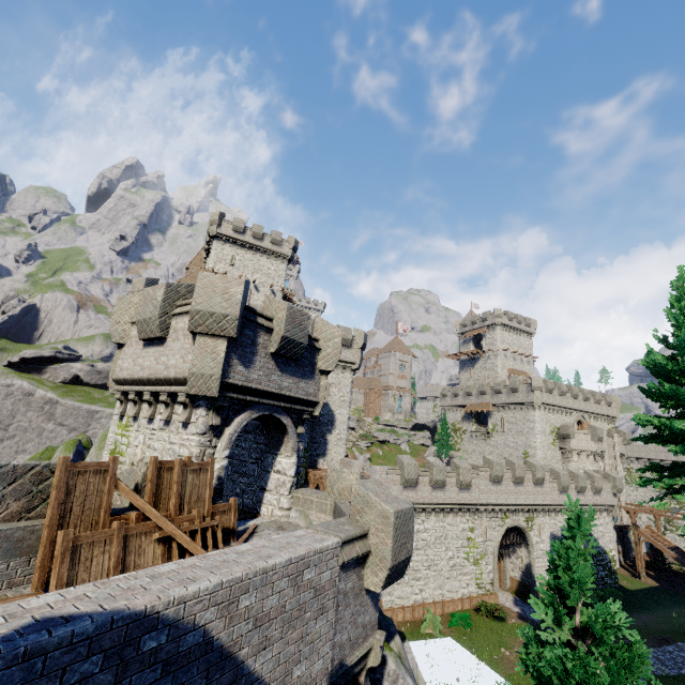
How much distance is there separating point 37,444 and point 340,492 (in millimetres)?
61359

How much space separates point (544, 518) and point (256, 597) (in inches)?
1540

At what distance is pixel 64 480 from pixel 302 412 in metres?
7.77

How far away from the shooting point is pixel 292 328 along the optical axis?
12.0 m

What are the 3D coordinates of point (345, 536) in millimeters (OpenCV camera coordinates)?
(59, 4294, 7570)

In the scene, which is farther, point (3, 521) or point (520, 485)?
point (520, 485)

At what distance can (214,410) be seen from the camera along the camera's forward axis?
402 inches

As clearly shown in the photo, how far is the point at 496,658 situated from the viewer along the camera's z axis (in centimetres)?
2252

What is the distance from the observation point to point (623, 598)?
3456 cm

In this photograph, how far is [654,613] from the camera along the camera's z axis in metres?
30.9

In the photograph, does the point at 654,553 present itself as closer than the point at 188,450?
No

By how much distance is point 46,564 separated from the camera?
6.10 meters

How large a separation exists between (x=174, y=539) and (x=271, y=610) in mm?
3311

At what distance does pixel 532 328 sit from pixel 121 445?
7302cm

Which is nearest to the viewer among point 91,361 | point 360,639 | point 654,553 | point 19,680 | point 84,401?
point 19,680

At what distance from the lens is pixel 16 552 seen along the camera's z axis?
6066mm

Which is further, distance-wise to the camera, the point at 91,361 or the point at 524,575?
the point at 91,361

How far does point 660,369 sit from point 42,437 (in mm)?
70981

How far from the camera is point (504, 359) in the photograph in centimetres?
6381

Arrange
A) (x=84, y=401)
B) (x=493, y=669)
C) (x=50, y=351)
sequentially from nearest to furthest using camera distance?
(x=493, y=669) → (x=84, y=401) → (x=50, y=351)

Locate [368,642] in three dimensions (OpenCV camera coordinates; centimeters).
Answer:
(62, 707, 807)

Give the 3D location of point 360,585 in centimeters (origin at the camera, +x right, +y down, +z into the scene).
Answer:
(41, 569, 800)

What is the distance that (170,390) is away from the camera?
10375mm
